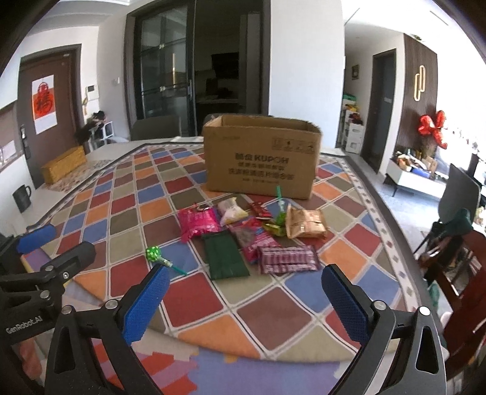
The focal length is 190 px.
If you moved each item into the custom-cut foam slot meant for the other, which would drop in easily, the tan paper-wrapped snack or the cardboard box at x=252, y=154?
the tan paper-wrapped snack
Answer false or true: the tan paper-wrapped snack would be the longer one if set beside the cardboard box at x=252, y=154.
false
